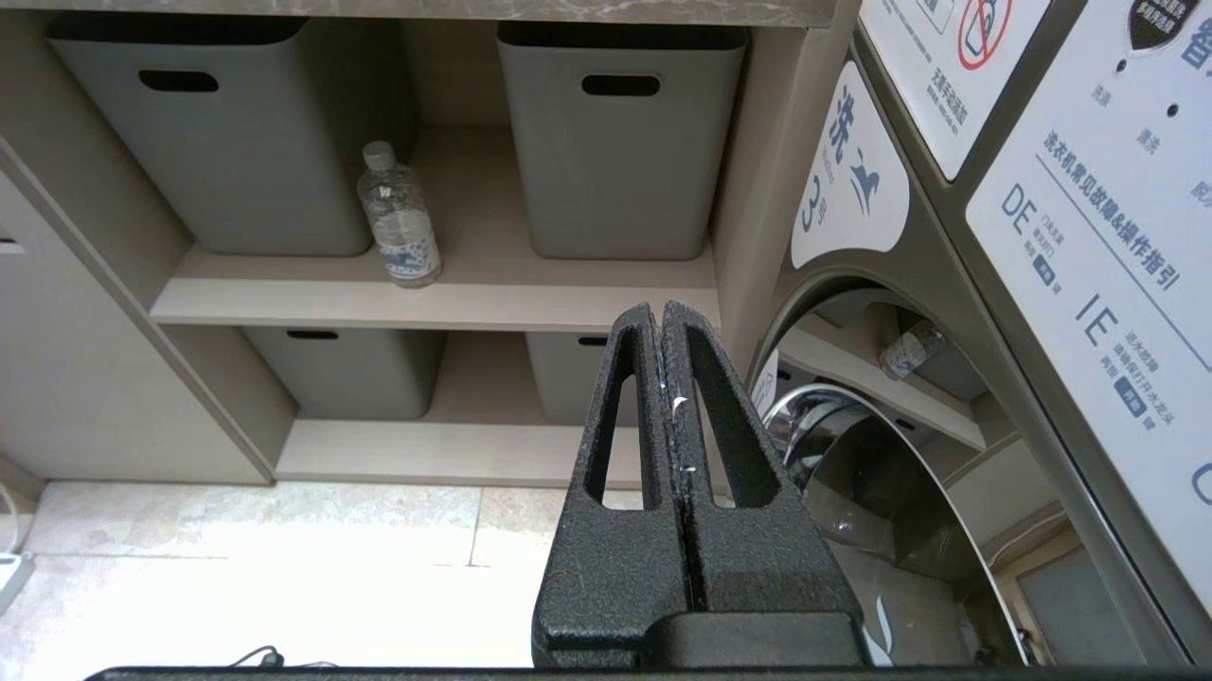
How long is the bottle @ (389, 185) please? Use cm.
about 19.3 cm
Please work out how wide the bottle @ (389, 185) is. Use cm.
about 6.9 cm
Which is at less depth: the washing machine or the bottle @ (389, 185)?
the washing machine
